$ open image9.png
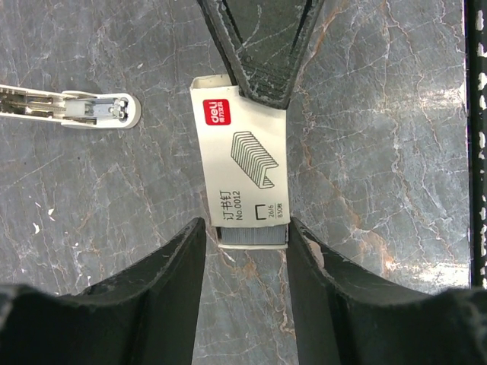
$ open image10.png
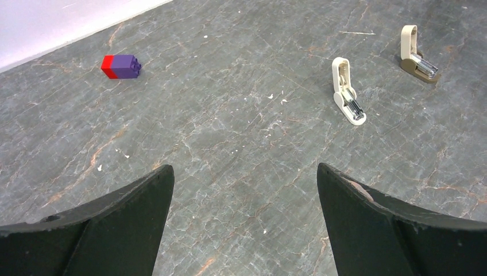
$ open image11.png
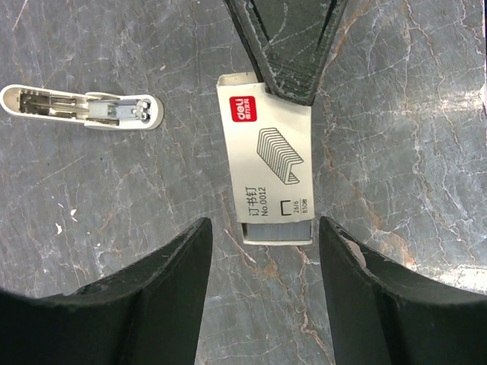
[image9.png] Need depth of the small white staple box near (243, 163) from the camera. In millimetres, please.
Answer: 110
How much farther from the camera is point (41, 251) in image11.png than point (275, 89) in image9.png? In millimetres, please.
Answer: 240
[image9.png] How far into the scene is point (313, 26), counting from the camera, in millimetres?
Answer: 90
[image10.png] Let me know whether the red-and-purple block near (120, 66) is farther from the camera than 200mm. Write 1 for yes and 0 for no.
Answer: 1
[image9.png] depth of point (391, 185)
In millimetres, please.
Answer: 198
